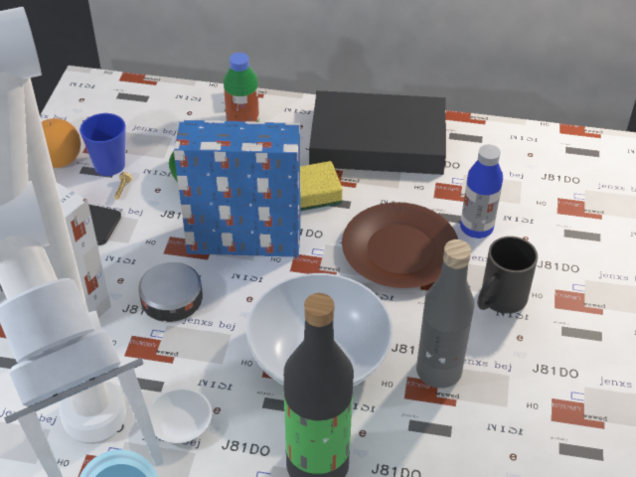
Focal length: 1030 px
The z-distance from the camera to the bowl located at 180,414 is 1.29 meters.
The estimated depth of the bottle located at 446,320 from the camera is 1.22 meters.
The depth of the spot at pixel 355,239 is 1.49 meters.
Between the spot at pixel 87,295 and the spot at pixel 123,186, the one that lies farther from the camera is the spot at pixel 123,186.
